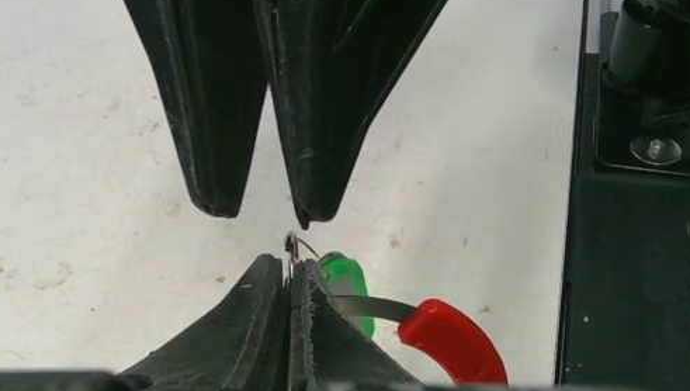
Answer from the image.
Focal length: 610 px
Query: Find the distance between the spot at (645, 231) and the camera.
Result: 36.8 centimeters, roughly.
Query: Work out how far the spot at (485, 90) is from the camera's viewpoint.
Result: Looks like 48.3 centimeters.
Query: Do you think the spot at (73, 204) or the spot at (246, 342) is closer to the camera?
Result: The spot at (246, 342).
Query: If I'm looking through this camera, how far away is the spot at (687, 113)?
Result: The spot at (687, 113) sits about 39.9 centimeters away.
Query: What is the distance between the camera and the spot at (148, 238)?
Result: Roughly 39.9 centimeters from the viewpoint.
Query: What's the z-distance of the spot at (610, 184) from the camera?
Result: 39.8 centimeters.
